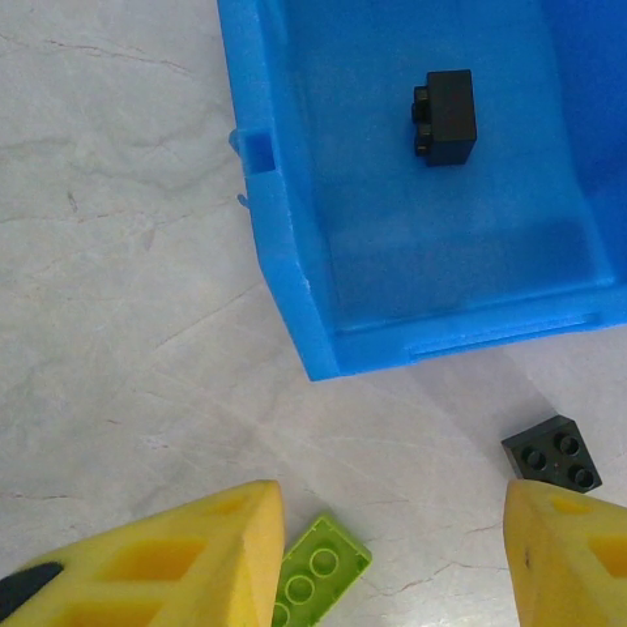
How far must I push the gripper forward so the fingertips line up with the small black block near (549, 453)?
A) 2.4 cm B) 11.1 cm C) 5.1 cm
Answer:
B) 11.1 cm
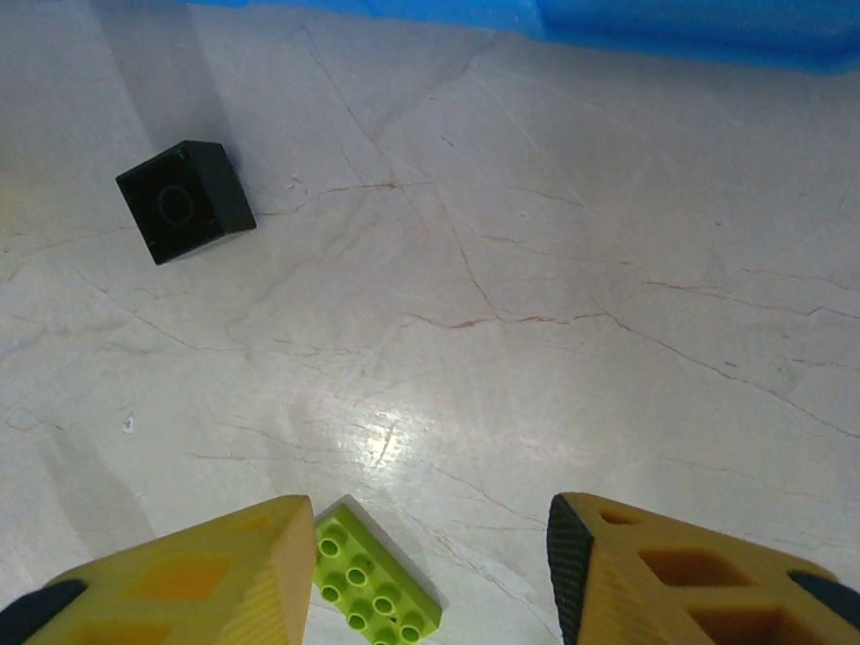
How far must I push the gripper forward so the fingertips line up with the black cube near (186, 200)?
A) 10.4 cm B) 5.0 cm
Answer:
A) 10.4 cm
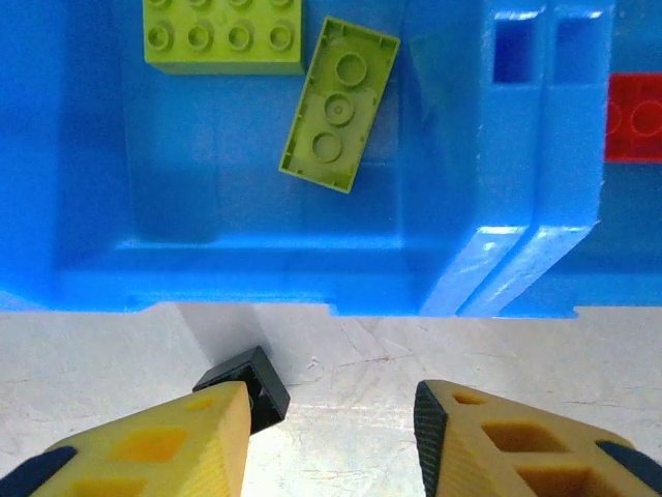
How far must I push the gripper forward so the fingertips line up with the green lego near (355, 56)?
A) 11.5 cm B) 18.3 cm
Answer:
A) 11.5 cm
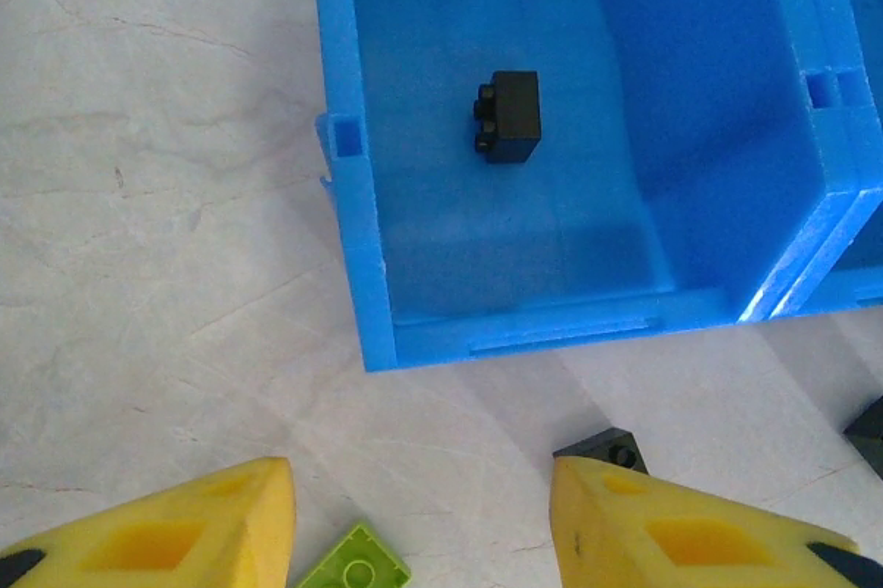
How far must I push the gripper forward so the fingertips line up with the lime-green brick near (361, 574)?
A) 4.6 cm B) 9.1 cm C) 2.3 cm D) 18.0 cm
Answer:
B) 9.1 cm
